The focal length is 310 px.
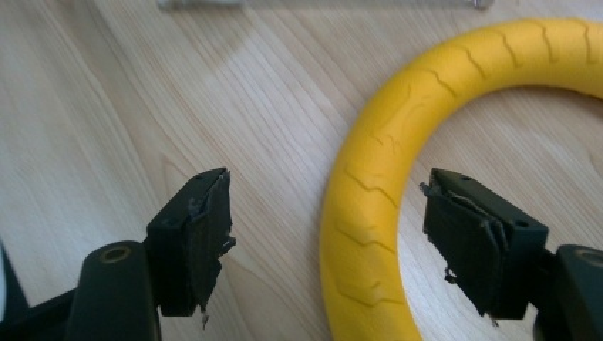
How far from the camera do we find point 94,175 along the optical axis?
18.6 centimetres

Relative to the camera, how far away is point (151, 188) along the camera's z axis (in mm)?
185

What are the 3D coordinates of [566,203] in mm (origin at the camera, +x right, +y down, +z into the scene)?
(170, 21, 195)

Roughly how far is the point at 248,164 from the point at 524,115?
189mm

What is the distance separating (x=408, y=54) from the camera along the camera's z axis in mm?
217

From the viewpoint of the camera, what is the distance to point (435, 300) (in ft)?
0.579

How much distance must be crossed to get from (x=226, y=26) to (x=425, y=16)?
0.478ft

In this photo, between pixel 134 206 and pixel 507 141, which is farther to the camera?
pixel 507 141

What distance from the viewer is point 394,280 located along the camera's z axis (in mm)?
146

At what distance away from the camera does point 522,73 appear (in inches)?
7.24

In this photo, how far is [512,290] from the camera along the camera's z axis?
0.228 ft

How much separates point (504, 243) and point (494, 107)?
17.7 cm

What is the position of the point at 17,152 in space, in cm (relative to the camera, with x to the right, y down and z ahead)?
(-17.4, -1.1, 18.9)

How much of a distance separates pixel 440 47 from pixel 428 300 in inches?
5.80

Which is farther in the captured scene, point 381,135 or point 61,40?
point 61,40

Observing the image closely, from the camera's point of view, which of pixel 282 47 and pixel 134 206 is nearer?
pixel 134 206

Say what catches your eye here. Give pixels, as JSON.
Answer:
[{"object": "yellow ring", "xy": [377, 213]}]

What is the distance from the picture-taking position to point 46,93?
0.201 metres
